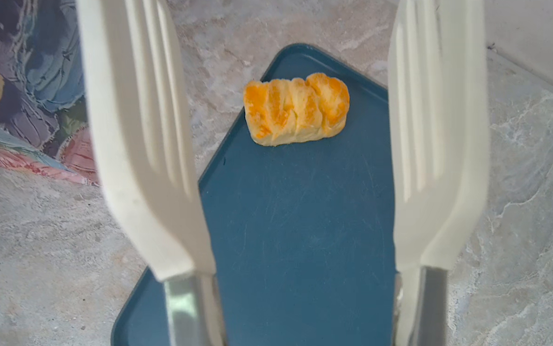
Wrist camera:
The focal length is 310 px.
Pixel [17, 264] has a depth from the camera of 0.33m.
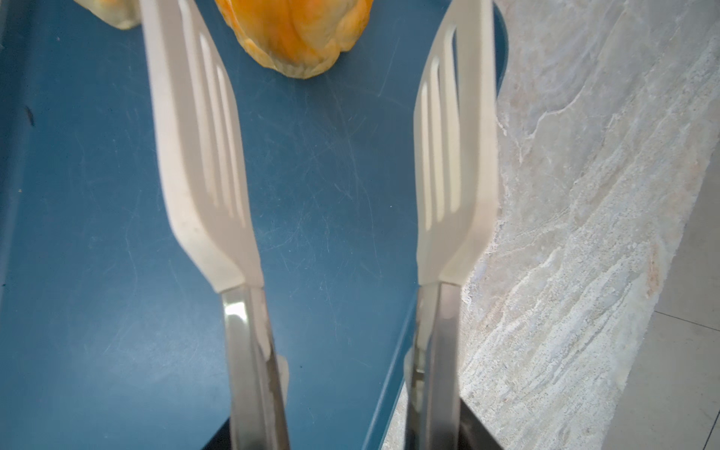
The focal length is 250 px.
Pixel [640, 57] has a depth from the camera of 0.23m.
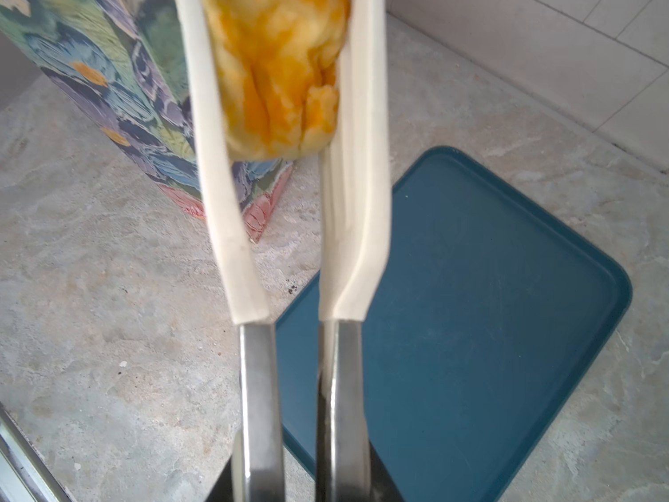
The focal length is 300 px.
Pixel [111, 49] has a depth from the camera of 0.15m.
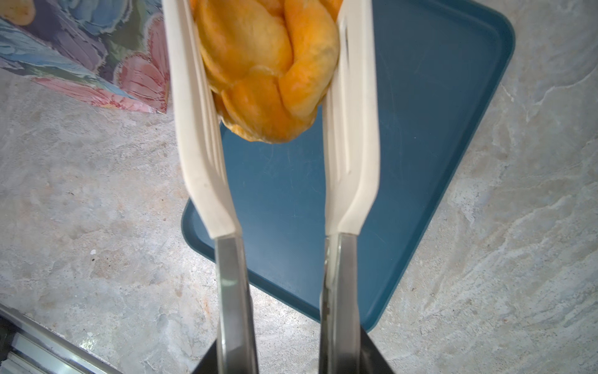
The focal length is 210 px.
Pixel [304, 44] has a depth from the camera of 0.08m.
